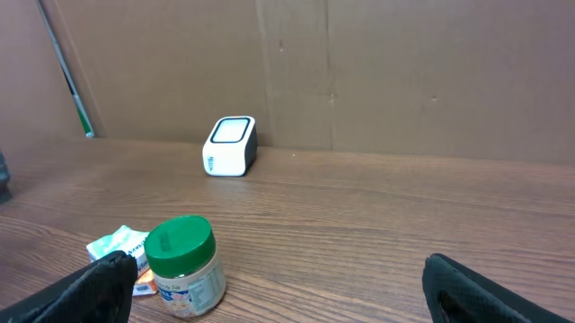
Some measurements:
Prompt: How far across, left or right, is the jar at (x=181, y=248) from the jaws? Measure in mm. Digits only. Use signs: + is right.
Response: -97

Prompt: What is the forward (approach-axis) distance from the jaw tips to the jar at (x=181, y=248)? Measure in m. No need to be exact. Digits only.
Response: 0.14

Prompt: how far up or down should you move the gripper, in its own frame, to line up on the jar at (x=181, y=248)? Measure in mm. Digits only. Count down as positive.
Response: 115

